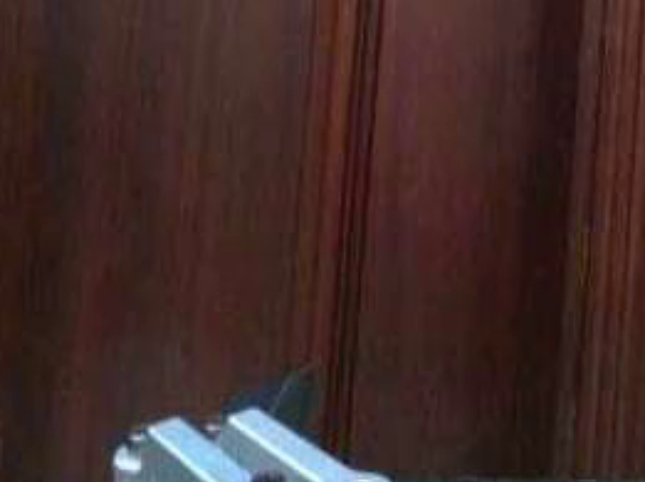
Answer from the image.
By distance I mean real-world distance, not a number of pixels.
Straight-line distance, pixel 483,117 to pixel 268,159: 15 centimetres.
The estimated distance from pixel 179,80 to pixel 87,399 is 17 centimetres.
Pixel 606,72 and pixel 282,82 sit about 22 centimetres from each other.
